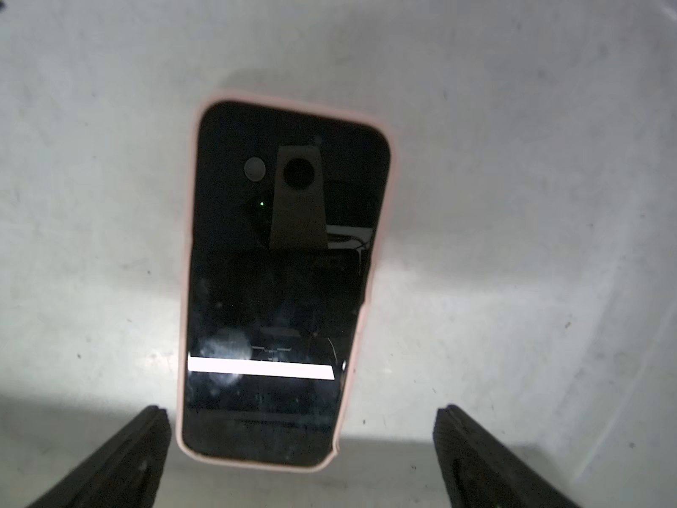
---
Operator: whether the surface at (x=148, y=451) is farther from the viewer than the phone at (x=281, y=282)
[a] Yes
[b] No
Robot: b
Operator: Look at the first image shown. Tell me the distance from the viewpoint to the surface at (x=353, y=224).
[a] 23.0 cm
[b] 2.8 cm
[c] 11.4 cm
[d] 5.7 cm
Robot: c
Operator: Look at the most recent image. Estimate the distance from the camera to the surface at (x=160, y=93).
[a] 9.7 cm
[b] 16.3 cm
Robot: a
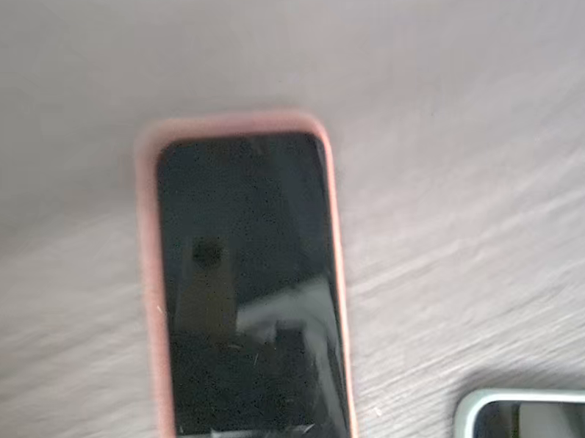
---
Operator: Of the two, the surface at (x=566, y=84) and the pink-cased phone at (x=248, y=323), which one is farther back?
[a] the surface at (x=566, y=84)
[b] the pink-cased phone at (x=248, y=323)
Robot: a
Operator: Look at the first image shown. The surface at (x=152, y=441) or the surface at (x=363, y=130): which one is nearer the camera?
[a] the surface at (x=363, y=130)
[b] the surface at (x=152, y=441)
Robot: b
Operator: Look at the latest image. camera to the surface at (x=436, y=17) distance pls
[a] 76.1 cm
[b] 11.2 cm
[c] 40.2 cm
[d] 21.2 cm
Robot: d
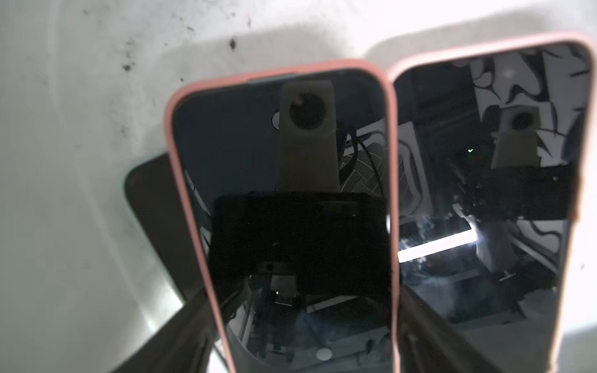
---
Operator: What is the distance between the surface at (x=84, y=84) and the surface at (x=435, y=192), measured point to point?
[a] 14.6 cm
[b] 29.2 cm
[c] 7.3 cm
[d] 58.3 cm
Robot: a
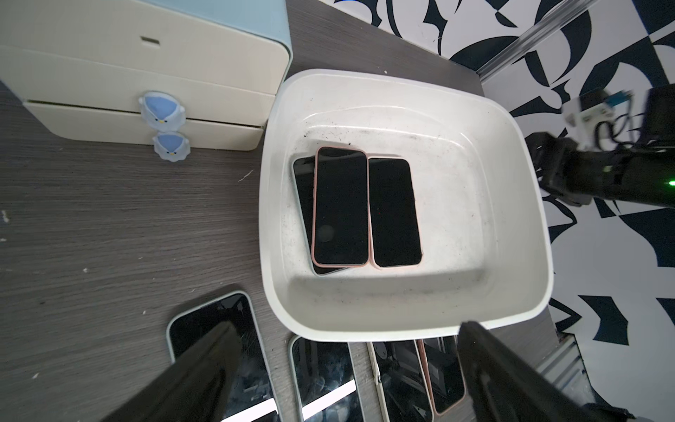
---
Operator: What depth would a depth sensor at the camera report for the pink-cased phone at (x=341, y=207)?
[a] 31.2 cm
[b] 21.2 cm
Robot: a
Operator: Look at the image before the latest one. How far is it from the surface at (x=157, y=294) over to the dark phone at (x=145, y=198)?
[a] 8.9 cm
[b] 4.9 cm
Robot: b
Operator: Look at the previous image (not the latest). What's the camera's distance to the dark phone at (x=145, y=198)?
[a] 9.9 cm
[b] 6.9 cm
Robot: a
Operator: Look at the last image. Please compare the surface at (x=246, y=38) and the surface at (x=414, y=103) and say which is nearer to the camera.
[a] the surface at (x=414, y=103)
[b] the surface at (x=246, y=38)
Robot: b
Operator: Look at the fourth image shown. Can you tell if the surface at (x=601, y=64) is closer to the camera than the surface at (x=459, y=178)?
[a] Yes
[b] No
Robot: b
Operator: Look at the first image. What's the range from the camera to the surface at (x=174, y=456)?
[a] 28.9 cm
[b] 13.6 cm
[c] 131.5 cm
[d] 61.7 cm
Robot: b
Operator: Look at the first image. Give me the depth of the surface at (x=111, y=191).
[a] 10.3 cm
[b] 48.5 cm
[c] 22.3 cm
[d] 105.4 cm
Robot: a
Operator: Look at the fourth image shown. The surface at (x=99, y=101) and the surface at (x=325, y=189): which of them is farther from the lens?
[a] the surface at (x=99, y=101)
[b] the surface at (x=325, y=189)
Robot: b
